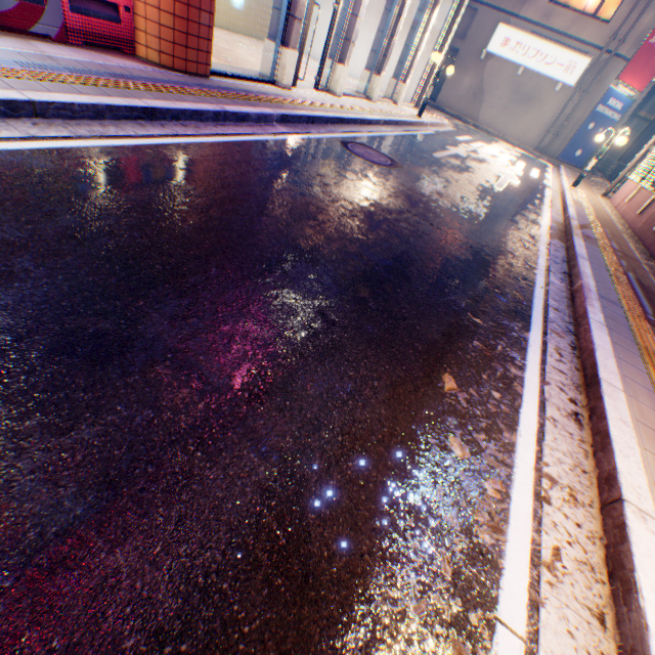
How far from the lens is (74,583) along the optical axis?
120cm

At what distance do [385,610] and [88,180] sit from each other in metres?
3.99

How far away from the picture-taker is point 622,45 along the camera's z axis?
62.7 ft

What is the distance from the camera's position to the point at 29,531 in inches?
49.7

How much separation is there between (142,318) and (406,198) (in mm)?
5215

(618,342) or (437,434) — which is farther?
(618,342)

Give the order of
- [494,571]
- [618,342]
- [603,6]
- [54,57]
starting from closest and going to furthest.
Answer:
[494,571] → [618,342] → [54,57] → [603,6]

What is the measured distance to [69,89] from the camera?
3953mm

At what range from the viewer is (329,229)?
13.1 feet

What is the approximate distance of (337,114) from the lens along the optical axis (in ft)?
28.2

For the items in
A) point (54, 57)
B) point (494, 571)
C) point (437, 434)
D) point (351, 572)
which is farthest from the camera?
point (54, 57)

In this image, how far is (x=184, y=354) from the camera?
206 centimetres

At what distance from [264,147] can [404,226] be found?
2.69m

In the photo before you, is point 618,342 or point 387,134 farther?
point 387,134

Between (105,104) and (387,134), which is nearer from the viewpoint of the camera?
(105,104)

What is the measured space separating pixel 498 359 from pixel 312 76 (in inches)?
559

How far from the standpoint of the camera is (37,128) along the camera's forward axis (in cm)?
344

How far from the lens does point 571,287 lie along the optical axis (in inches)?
209

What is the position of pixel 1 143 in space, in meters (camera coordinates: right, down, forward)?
(-3.04, -1.72, 3.06)

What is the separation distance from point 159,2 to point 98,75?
208 centimetres

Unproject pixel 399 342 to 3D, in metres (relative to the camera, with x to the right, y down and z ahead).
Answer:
(0.63, 0.13, 2.86)

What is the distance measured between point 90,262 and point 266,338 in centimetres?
138

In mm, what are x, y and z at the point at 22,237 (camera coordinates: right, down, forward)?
(-2159, -633, 2314)
